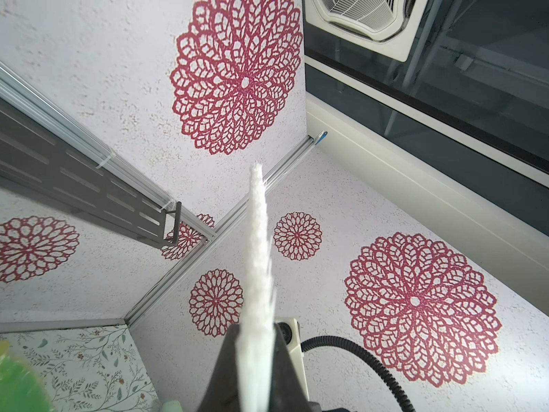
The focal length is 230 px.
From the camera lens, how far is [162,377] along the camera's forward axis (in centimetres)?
73.9

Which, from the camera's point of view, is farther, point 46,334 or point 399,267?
point 399,267

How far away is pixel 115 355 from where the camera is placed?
628 millimetres

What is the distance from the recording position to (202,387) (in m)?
0.712

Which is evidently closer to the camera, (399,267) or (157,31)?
(157,31)

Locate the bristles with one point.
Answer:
[259, 267]

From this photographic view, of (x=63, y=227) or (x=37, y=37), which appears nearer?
(x=37, y=37)

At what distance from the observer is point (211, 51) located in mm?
443

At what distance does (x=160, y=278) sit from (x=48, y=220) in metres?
0.455

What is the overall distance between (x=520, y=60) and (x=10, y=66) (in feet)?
6.441

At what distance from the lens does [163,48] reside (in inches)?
14.98

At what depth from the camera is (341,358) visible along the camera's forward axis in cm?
66.1

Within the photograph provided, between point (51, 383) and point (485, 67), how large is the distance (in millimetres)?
2203

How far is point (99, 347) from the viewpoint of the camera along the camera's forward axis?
601 millimetres

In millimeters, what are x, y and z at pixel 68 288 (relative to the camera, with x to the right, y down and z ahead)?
(-536, 201, 550)

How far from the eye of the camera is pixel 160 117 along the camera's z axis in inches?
17.49

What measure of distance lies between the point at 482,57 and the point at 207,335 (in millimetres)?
1918

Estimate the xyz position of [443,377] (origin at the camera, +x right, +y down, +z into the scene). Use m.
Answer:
(0.408, 0.391, 0.608)
